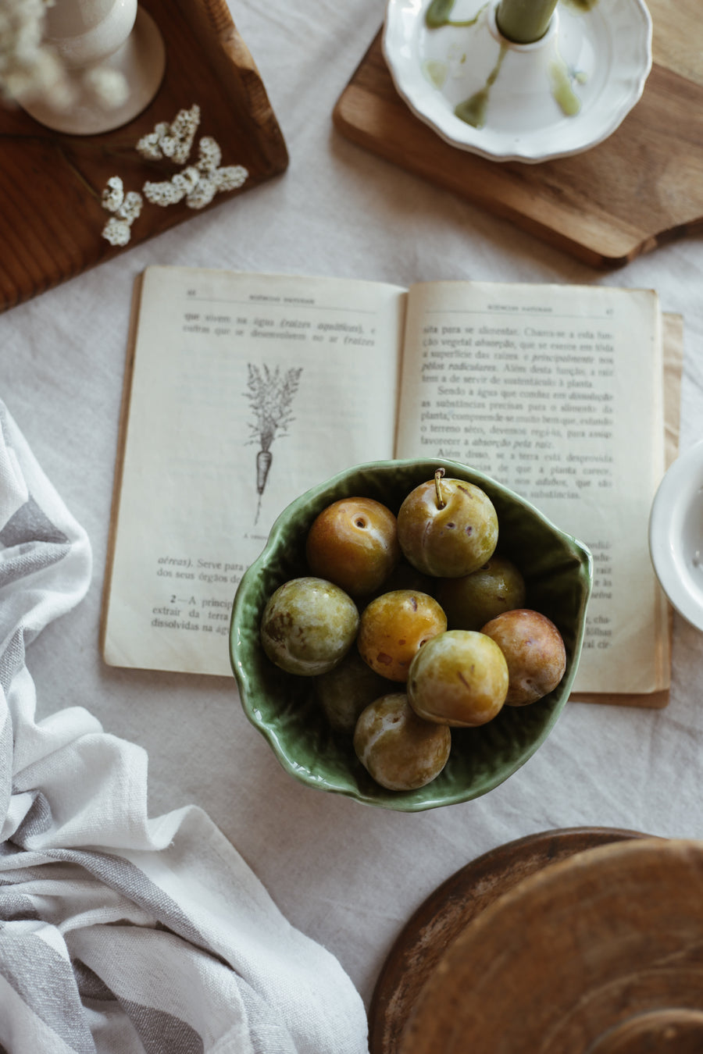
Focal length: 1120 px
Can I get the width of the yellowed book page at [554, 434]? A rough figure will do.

13 centimeters

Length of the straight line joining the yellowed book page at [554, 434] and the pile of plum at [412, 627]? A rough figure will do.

17 centimeters

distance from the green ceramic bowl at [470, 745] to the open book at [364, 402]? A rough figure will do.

19 centimeters

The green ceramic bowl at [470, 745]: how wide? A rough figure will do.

15 centimeters

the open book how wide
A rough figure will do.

27 centimeters

